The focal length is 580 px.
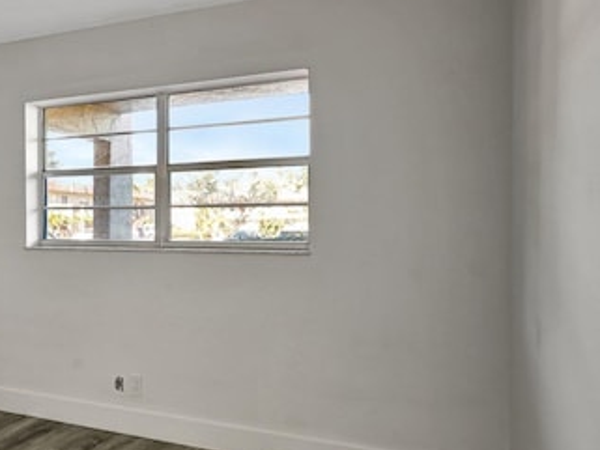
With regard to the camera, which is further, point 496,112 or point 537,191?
point 496,112

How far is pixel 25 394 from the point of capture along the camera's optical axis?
359 cm

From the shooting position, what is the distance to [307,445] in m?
3.11

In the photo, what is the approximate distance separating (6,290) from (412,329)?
2626 mm

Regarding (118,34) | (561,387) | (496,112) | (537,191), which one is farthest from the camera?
(118,34)

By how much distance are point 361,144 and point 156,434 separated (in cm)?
204

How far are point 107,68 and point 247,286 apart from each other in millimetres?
1653

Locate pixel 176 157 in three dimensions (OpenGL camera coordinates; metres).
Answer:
(-0.77, 0.42, -3.47)

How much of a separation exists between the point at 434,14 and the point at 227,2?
1113mm

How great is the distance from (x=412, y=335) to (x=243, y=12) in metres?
1.95

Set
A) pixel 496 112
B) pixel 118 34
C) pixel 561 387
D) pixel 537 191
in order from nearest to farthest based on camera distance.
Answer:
pixel 561 387 → pixel 537 191 → pixel 496 112 → pixel 118 34

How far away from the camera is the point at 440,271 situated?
296cm

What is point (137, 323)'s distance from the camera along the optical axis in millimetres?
3401

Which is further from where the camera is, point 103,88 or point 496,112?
point 103,88

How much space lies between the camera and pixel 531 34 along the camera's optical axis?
7.44 feet

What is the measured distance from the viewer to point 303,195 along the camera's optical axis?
10.6 ft

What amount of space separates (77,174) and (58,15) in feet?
3.35

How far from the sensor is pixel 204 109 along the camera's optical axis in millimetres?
3428

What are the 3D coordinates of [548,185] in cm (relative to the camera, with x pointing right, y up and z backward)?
(73, 12, -195)

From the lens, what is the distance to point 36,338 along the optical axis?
3592mm

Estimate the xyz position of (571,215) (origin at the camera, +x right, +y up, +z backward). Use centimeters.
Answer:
(67, 3, -165)

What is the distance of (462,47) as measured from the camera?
2928mm

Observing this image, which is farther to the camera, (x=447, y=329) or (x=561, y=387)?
(x=447, y=329)
